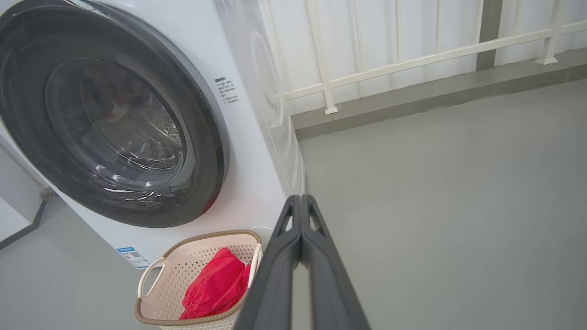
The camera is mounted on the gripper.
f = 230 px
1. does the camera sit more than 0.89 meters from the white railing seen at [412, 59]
Yes
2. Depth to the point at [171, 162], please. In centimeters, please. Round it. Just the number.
57
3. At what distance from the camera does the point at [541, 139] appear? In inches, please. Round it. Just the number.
31
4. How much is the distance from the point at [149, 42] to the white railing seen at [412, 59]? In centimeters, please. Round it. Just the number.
138
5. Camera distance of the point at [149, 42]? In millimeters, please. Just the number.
346
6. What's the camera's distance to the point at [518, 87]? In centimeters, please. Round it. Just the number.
111
